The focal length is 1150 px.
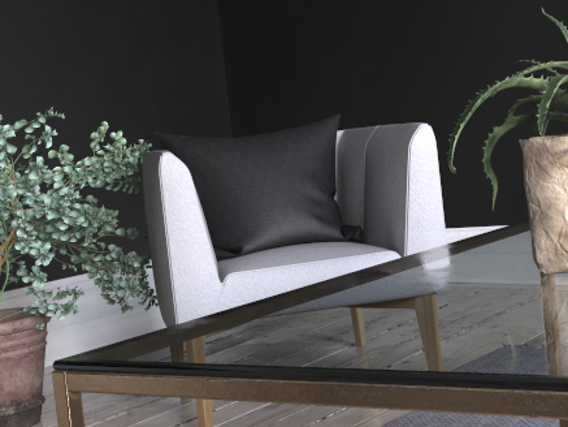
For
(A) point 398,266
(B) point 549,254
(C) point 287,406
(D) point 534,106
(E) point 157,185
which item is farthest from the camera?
(D) point 534,106

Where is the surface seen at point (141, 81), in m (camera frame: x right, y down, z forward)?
(-0.65, -0.60, 5.20)

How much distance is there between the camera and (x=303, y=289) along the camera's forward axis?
1777mm

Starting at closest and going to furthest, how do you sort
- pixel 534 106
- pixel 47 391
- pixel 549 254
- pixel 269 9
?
pixel 549 254, pixel 47 391, pixel 534 106, pixel 269 9

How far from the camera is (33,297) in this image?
461 cm

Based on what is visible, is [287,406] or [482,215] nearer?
[287,406]

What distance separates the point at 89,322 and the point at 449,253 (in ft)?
9.94

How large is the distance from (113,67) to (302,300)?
140 inches

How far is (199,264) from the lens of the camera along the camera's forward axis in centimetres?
312

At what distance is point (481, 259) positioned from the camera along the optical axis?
189 centimetres

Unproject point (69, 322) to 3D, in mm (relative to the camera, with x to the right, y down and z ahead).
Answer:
(-878, 442, 4759)

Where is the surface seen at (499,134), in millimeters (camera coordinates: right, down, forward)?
(319, -116, 1695)

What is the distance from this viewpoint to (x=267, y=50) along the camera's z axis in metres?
5.51

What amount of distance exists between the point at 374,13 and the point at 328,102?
477 millimetres

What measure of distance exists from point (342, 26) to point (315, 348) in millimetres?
4096

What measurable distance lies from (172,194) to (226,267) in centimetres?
30

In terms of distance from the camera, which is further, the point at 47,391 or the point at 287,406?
the point at 47,391

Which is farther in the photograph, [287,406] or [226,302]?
[287,406]

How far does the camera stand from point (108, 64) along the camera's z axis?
5.03m

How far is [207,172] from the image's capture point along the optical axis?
138 inches

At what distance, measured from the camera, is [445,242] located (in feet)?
10.8

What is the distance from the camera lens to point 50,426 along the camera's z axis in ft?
11.8

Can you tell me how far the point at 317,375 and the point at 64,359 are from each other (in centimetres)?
38
